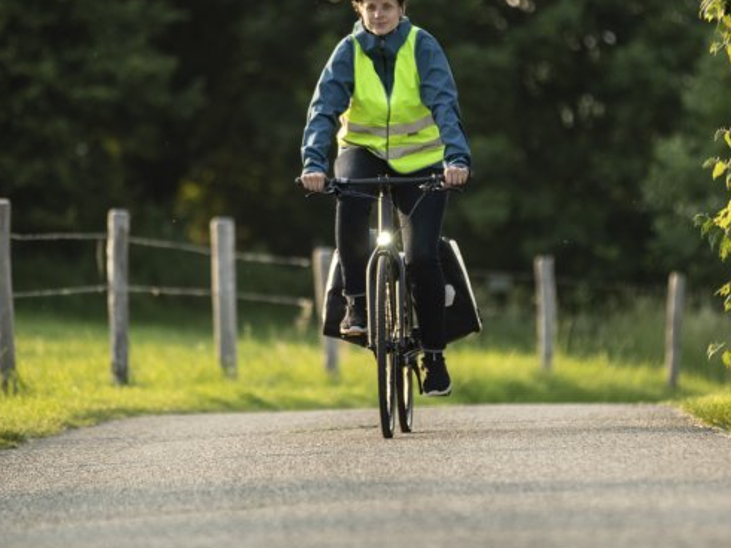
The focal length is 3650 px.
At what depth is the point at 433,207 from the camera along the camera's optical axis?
17.9 meters

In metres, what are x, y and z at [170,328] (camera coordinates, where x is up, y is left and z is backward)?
(-0.88, 3.16, -59.18)

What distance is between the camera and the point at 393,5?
18.0 meters

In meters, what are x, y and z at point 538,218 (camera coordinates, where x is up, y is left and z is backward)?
(0.97, -3.01, -63.55)

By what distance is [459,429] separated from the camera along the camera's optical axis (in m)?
19.1

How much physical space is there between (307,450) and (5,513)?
3.65m

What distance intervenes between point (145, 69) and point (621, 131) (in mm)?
10039

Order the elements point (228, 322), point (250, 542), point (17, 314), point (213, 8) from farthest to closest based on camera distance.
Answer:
point (213, 8) → point (17, 314) → point (228, 322) → point (250, 542)

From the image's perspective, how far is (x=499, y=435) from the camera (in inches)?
705

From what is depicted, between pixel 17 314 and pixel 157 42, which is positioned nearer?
pixel 17 314

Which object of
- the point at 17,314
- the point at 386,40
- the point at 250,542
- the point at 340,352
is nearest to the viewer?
the point at 250,542

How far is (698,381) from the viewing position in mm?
48153

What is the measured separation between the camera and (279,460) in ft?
52.3

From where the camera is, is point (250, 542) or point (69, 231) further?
point (69, 231)

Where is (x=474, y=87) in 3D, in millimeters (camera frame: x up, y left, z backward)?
(3169, -1843, -61856)

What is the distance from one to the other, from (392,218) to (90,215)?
45.4m

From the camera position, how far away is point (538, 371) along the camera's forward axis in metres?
41.6

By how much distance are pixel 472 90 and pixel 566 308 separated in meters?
4.80

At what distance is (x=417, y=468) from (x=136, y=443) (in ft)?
15.5

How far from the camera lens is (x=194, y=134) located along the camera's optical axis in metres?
71.4

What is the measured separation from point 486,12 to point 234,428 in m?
43.8

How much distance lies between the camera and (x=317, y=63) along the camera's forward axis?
63261mm
